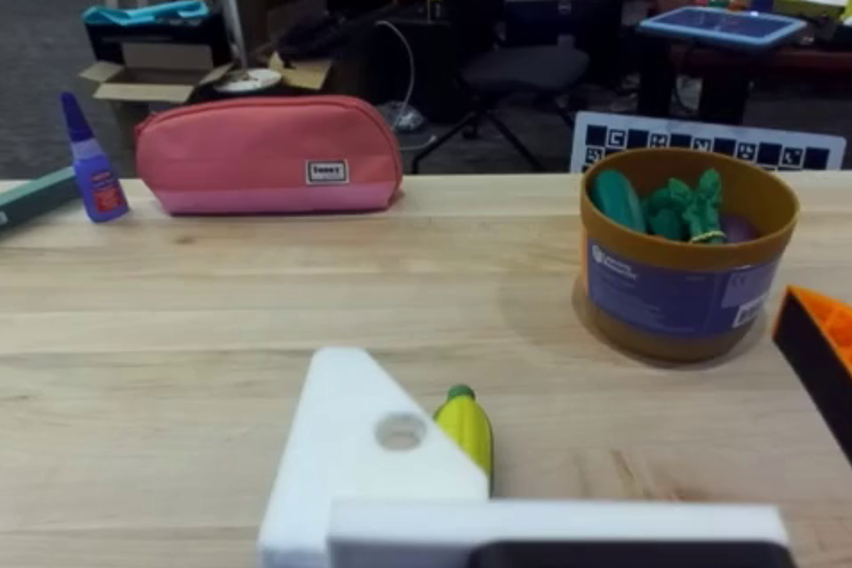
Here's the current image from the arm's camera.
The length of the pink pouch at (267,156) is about 24.2 cm.
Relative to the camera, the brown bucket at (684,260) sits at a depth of 37.5 cm.
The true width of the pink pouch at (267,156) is 10.9 cm.
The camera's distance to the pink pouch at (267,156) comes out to 60.1 cm.
